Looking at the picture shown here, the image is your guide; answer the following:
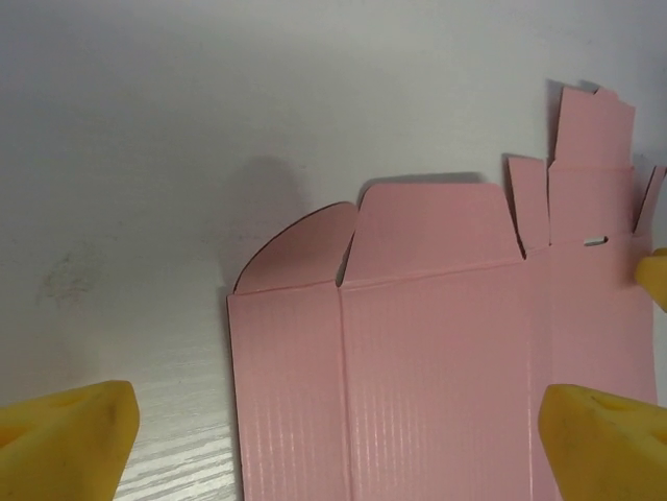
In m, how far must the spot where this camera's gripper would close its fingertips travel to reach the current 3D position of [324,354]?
0.044

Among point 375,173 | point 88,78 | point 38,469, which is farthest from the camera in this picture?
point 375,173

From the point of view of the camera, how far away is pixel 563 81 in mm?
213

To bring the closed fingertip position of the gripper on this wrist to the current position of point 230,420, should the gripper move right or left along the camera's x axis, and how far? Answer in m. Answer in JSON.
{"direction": "left", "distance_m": 0.031}

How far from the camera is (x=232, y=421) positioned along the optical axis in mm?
121

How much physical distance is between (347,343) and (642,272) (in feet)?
0.742

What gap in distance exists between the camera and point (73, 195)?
0.318 ft

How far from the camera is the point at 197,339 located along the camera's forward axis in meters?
0.114

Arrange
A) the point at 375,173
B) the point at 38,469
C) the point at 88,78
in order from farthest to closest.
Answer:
the point at 375,173 > the point at 88,78 > the point at 38,469

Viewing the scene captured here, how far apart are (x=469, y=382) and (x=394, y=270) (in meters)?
0.068

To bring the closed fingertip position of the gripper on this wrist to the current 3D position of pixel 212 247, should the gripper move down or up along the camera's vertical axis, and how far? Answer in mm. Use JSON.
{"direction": "up", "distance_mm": 35}

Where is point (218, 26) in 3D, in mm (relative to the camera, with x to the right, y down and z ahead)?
(-32, -63, 114)

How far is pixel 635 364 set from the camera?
0.272 m

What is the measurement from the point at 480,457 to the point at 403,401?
2.40 inches

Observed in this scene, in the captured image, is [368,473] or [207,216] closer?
[207,216]

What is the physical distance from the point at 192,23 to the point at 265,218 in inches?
2.23

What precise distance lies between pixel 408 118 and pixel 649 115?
8.81 inches

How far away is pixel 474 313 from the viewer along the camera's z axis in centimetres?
17.9

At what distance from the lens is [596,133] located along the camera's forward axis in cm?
23.3

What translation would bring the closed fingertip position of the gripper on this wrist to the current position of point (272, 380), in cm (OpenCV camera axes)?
(-2.0, 0.6, 3.4)

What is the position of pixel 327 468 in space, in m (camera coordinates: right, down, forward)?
(-0.001, 0.075, 0.140)

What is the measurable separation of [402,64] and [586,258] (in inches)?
6.34

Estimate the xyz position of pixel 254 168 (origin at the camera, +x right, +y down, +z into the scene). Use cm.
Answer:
(-2.2, -2.4, 12.2)

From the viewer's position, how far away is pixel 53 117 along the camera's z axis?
94 mm

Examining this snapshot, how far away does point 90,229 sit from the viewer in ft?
0.325

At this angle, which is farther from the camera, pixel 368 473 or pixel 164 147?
pixel 368 473
